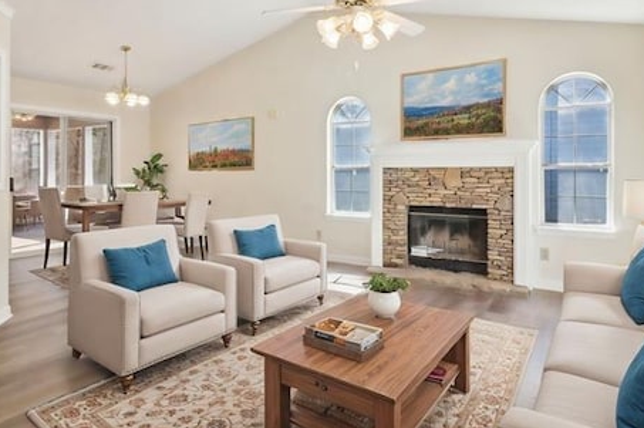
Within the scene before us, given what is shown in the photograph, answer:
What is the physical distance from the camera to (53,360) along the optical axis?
2978mm

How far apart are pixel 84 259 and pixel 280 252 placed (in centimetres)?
173

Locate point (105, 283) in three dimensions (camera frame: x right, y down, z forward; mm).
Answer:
(-1371, 435, 2756)

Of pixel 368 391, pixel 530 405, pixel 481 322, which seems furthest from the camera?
pixel 481 322

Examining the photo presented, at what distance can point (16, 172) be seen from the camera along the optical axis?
374 inches

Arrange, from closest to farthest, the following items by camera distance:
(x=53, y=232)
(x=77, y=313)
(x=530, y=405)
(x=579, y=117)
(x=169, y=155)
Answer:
1. (x=530, y=405)
2. (x=77, y=313)
3. (x=579, y=117)
4. (x=53, y=232)
5. (x=169, y=155)

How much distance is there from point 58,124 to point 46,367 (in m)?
8.01

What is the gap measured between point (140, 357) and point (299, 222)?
4.04 meters

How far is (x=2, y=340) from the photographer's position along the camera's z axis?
10.9ft

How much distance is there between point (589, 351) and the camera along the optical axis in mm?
2057

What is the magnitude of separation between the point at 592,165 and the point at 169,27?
547cm

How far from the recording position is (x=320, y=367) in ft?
6.43

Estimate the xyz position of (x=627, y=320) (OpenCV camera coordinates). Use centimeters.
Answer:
(172, 59, 246)

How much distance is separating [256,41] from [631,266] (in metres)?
5.86

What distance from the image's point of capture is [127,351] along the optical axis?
99.6 inches

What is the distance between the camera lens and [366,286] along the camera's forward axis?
2.65 m

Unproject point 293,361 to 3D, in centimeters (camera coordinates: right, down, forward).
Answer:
(-13, 67, 201)

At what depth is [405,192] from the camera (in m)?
5.41

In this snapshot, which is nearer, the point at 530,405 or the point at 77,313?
the point at 530,405

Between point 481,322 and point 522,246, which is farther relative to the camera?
point 522,246

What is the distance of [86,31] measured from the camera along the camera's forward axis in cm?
532

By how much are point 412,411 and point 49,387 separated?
2.12 metres

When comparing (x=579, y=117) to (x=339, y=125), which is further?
(x=339, y=125)
